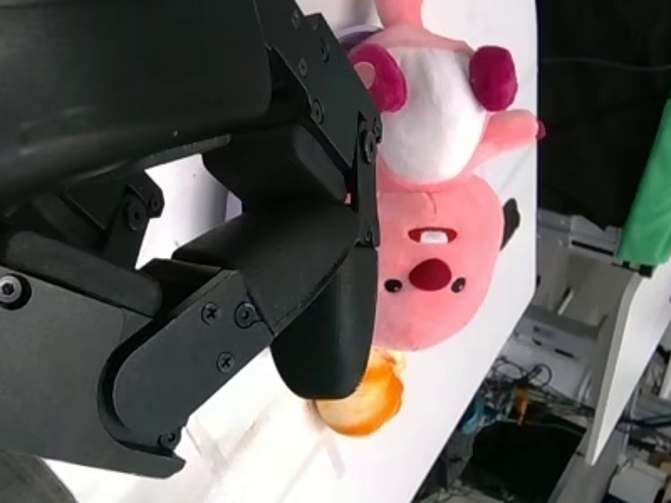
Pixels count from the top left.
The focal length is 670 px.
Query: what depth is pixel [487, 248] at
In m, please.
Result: I'd estimate 0.389 metres.
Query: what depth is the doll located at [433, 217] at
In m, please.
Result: I'd estimate 0.367 metres.
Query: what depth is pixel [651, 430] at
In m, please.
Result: I'd estimate 2.312 metres.
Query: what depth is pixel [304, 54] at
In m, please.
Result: I'd estimate 0.120 metres.
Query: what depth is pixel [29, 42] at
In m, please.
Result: I'd estimate 0.060 metres.
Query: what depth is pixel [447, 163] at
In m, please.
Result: I'd estimate 0.359 metres.
